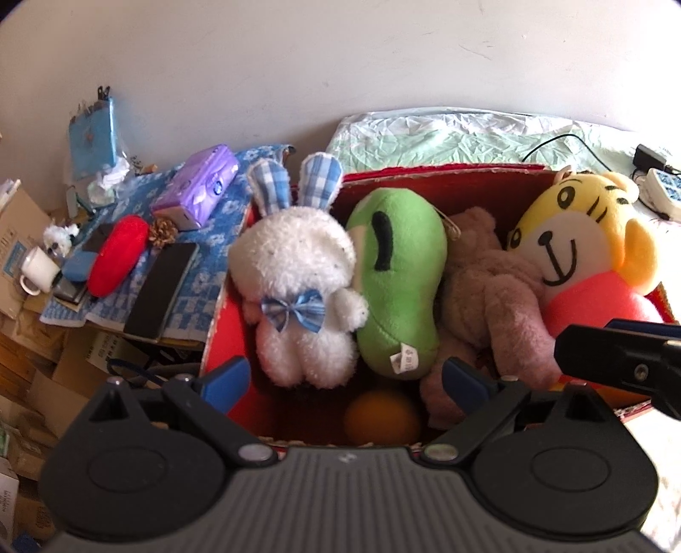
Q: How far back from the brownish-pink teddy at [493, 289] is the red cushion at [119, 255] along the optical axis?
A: 22 cm
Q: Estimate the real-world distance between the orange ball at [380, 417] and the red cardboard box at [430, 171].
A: 18 cm
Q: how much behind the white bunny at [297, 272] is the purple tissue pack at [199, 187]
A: 27 cm
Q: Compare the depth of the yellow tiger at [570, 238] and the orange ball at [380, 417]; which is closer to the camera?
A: The yellow tiger
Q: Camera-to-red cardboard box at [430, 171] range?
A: 22 cm
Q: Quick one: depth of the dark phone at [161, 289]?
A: 39 cm
